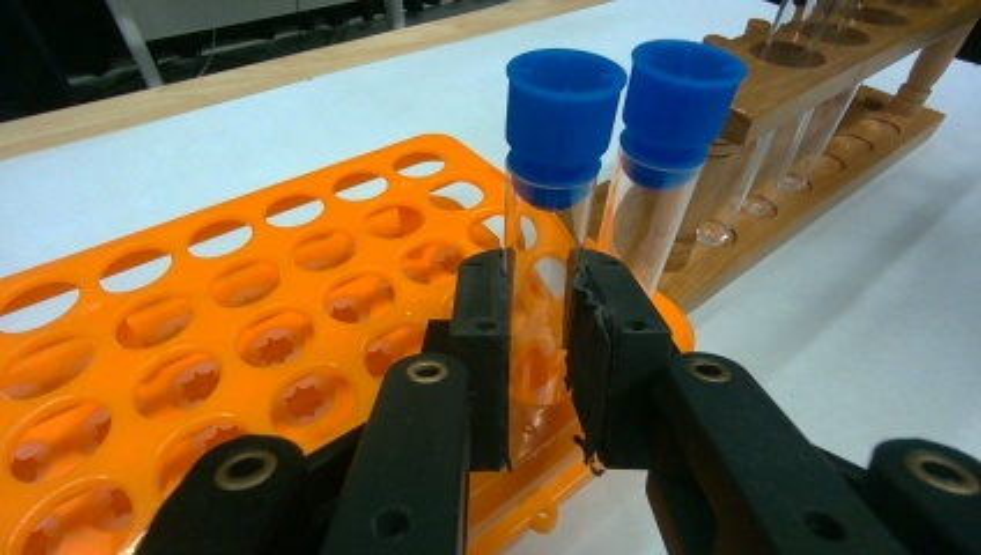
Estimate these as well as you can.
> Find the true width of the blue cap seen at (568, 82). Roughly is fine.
13 millimetres
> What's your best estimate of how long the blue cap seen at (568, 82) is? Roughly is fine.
19 millimetres
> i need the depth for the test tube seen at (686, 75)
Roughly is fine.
73 millimetres
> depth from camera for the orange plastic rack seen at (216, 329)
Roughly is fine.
122 millimetres
